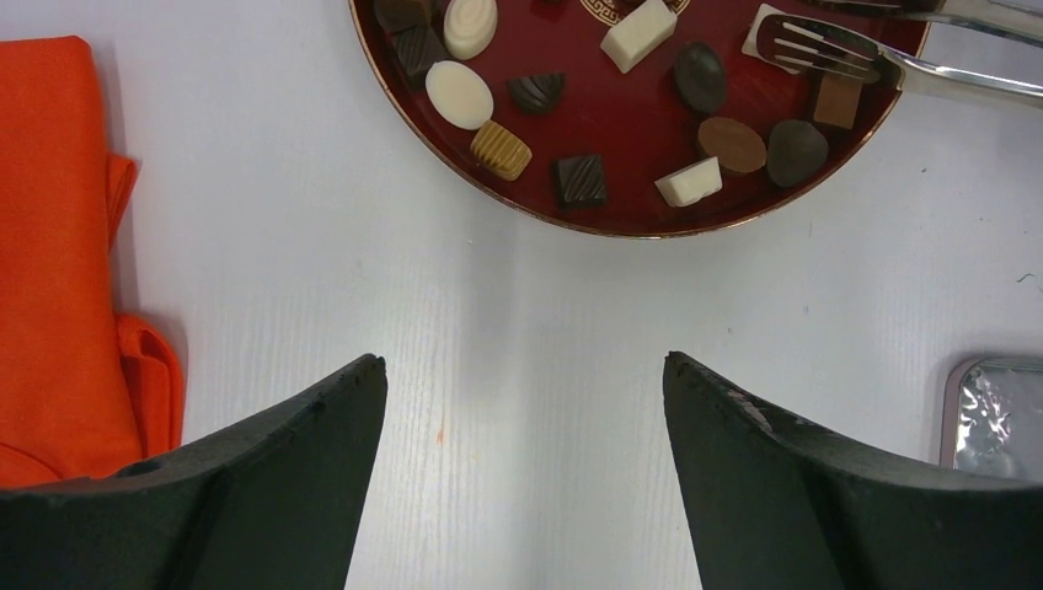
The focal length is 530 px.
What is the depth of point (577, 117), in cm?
28.4
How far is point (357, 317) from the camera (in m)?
0.285
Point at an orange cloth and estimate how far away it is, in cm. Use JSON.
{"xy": [92, 381], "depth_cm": 26.3}
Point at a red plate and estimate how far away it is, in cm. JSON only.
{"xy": [620, 117], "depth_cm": 28.5}
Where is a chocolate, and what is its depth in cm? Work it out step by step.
Pixel: (534, 91)
Edge pixels: (511, 98), (562, 91)
Size in the image = sqrt((562 - 511)^2 + (98 - 91)^2) = 51 px
Physical size ≈ 2.6 cm
Distance = focal length * physical size / size in the image = 530 * 2.6 / 51 = 27.0 cm
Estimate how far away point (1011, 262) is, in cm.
29.0
